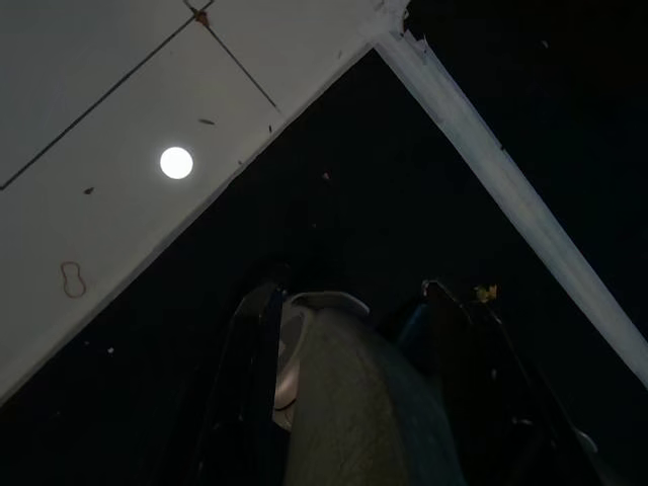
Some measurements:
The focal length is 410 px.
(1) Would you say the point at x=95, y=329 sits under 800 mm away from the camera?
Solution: Yep
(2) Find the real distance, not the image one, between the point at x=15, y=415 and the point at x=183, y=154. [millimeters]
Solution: 453
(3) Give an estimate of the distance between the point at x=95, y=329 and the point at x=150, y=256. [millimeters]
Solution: 135
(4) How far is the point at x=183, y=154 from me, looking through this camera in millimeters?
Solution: 599
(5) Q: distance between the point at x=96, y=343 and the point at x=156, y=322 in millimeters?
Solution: 90
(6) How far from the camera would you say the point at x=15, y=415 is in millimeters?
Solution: 589
